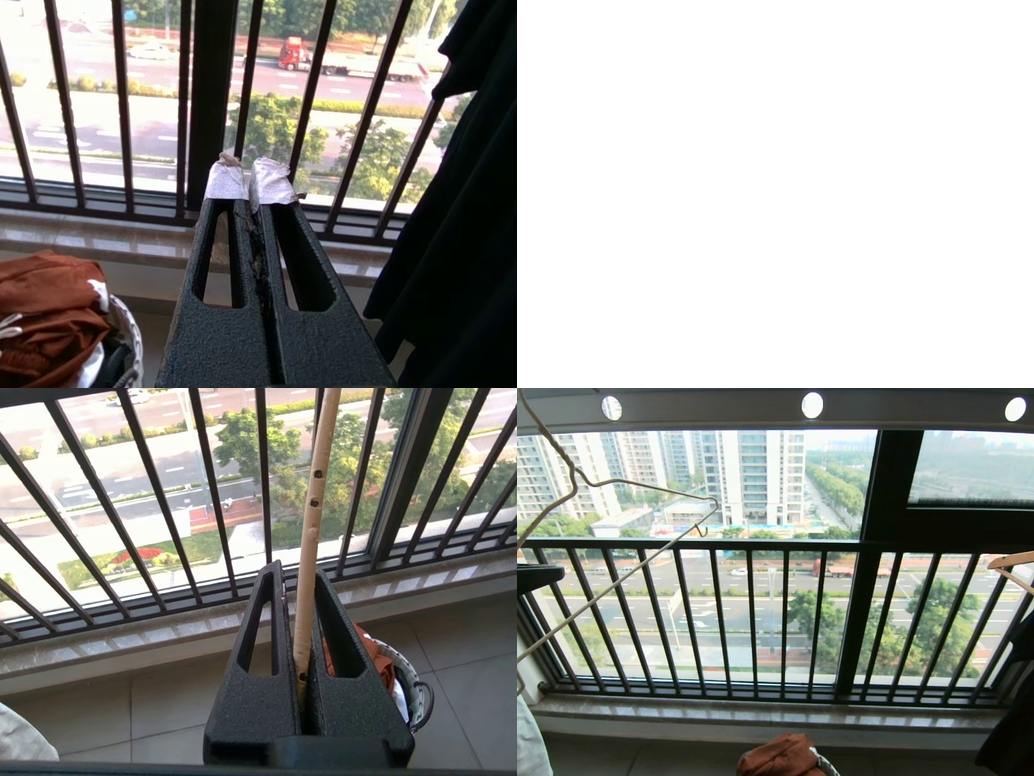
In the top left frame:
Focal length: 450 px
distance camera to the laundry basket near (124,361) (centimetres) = 76
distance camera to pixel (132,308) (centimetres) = 130
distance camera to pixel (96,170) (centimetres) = 109
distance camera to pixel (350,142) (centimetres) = 105
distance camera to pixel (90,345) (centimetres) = 74
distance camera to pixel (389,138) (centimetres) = 104
